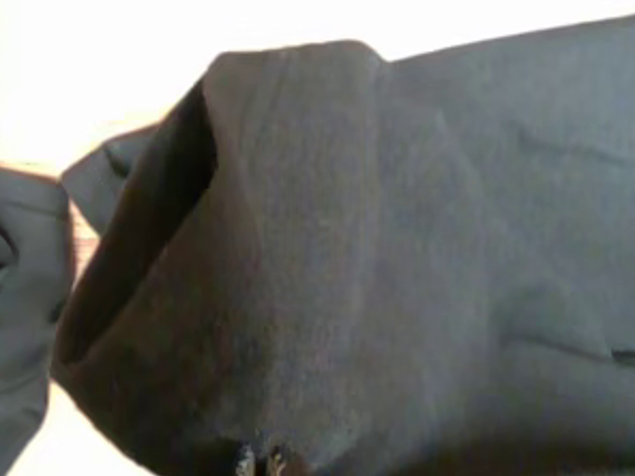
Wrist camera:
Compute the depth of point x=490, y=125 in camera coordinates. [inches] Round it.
12 inches from the camera.

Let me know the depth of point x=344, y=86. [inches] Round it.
12 inches or so.

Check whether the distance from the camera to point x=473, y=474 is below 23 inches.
yes

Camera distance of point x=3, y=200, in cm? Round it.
I'd say 30 centimetres.

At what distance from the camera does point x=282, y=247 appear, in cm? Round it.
Approximately 27 centimetres.

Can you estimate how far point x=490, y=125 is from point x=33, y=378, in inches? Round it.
I'd say 9 inches.

